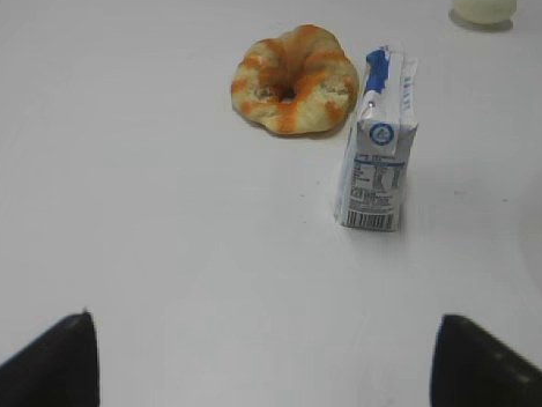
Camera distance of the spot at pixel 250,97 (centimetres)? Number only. 44.9
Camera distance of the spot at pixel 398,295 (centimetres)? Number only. 36.3
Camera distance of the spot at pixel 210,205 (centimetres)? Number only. 40.6
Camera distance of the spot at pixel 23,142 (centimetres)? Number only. 44.2
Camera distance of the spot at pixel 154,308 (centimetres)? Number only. 35.4
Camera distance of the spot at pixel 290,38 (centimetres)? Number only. 45.8
